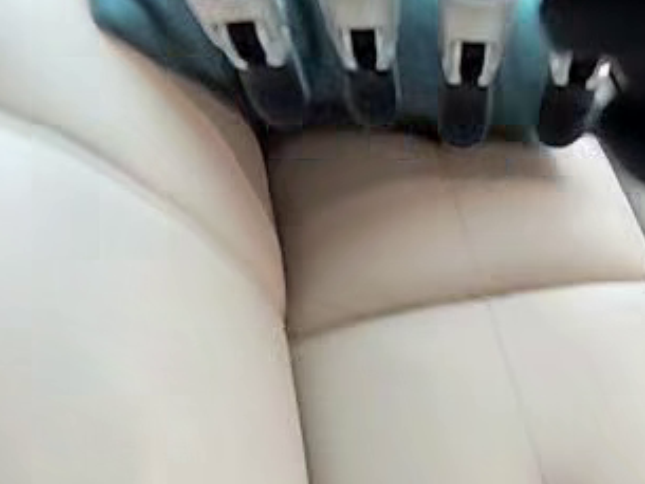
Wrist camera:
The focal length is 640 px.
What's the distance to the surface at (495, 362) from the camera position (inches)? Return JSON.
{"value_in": 23.2}
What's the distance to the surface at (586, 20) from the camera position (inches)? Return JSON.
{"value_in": 2.3}
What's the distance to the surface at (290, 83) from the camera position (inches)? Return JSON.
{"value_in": 6.9}
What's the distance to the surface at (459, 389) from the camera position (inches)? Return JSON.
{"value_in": 22.7}
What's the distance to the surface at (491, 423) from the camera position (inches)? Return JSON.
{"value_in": 21.9}
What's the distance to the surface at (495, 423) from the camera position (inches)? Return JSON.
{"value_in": 21.9}
